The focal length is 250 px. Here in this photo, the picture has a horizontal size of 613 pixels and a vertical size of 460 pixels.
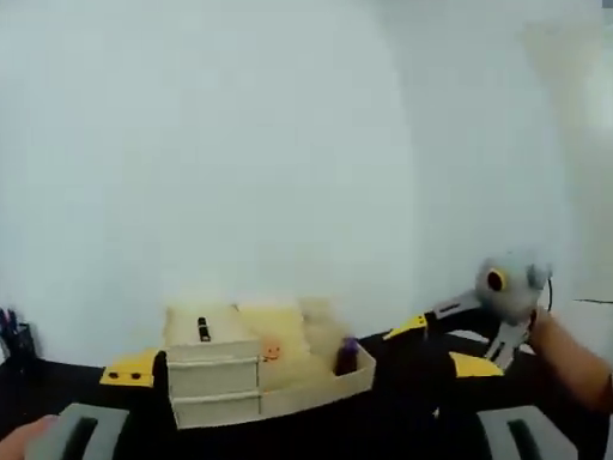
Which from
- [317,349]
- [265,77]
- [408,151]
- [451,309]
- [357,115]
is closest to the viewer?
[451,309]

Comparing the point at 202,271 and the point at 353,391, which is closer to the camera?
the point at 353,391

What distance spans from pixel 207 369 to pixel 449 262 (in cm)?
67.7

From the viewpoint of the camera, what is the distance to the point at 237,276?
506mm

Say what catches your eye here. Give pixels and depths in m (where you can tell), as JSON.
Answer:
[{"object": "pen cup", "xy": [13, 340]}, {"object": "drawers", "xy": [217, 388], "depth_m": 0.279}, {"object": "cream organiser", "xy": [259, 368], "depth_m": 0.305}]

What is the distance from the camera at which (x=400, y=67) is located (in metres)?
0.781

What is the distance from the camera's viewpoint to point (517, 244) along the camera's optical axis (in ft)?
1.541

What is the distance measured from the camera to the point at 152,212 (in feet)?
1.396

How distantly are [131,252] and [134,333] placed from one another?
0.549 feet

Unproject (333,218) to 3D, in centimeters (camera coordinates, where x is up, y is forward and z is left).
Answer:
(2.8, 62.1, -6.6)

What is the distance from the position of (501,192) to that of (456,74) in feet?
1.300

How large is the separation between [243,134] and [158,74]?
25.9 cm

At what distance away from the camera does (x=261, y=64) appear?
0.537 m

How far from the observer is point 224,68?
49.2 cm

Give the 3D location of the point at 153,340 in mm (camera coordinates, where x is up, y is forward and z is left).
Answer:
(-222, 412, 311)

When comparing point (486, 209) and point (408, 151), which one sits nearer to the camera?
point (486, 209)

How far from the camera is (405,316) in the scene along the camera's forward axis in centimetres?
75.5

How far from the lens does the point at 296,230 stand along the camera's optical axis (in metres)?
0.573
